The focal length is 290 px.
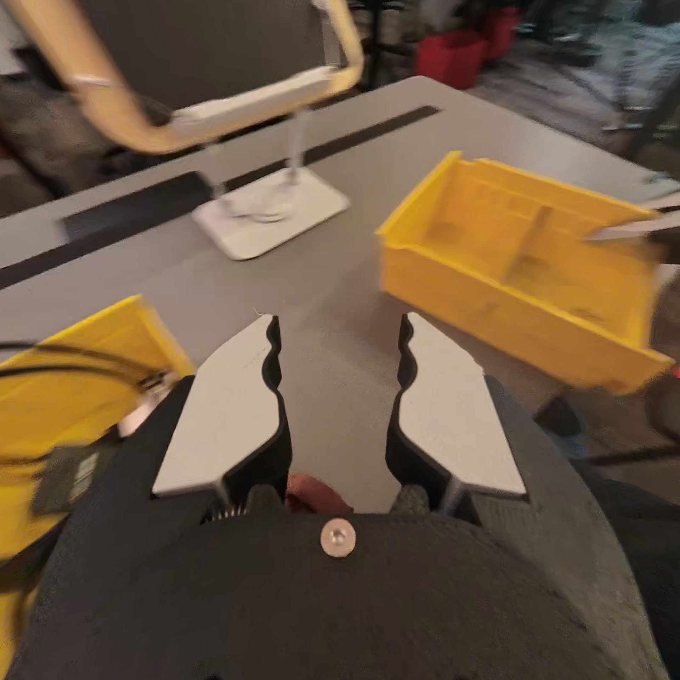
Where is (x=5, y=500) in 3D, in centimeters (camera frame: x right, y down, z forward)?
(-30.4, 14.6, 25.9)

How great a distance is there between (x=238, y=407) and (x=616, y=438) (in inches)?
53.74

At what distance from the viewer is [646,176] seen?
0.54 meters

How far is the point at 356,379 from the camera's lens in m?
0.34

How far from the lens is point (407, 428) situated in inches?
2.85

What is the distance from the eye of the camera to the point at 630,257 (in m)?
0.36

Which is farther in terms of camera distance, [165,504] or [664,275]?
[664,275]

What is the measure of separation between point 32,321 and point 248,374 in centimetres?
49.0

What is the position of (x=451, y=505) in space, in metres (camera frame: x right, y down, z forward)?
(0.025, 0.036, 0.063)

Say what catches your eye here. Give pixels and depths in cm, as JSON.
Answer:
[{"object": "yellow bin", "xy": [515, 294], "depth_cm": 27.4}]

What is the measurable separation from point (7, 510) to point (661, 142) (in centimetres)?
333.9

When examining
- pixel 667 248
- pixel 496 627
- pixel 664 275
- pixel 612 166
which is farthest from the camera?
pixel 612 166

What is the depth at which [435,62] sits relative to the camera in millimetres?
2169

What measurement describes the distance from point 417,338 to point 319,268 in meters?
0.35

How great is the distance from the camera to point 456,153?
1.325 feet

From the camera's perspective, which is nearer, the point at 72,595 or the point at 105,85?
the point at 72,595

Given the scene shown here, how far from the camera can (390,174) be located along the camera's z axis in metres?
0.55

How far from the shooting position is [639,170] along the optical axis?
551 mm
